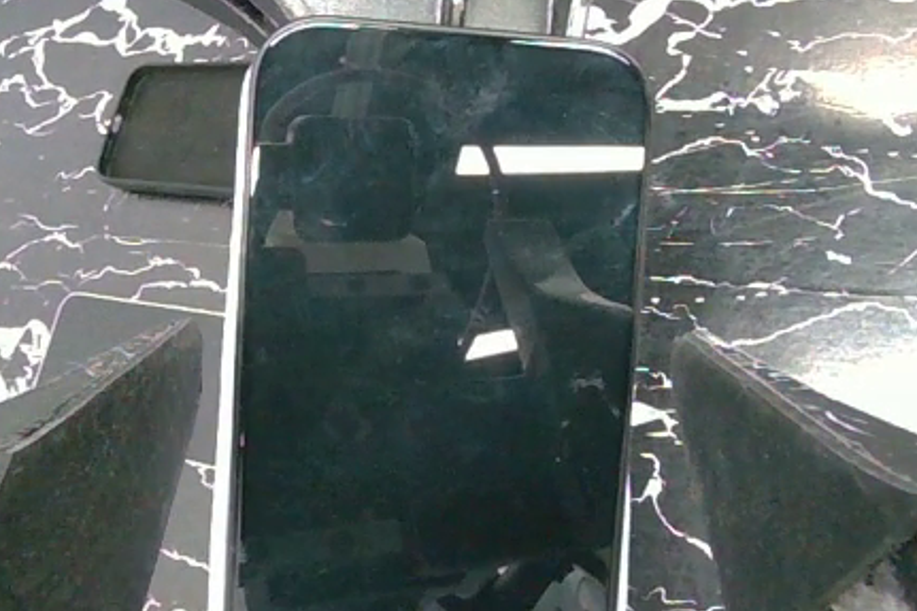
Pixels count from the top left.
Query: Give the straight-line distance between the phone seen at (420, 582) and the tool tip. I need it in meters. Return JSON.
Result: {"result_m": 0.040}
